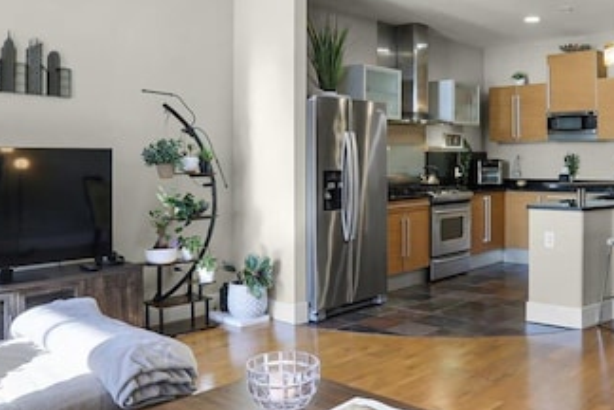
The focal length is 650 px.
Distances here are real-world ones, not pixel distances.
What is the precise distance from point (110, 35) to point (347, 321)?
2834 mm

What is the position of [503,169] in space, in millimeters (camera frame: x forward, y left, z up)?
(8382, -2592, 463)

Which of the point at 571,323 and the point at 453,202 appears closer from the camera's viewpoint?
the point at 571,323

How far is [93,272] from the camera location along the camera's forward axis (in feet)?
14.4

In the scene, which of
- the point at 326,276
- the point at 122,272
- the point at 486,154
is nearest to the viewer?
the point at 122,272

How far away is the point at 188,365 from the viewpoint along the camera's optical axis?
250cm

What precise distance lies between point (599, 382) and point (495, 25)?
4.44m

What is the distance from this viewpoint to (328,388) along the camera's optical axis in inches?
90.3

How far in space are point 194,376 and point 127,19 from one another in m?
3.35

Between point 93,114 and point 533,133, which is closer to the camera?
point 93,114

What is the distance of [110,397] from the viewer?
7.80 feet

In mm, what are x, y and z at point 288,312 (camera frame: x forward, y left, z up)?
(5248, 126, -834)

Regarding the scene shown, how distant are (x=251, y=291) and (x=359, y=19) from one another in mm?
3216

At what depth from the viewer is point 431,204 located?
6623 mm

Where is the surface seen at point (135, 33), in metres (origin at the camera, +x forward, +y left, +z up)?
(5.07, 1.30, 1.32)

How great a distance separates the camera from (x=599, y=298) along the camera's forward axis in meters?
4.93

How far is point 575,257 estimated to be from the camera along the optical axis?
186 inches

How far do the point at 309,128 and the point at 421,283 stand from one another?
2.35 meters

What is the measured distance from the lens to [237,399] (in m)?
2.20

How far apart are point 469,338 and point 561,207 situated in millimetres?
1245

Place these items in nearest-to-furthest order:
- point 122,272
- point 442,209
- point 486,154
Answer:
point 122,272 < point 442,209 < point 486,154

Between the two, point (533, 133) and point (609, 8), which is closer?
point (609, 8)

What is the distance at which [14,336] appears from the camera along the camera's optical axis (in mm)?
2997
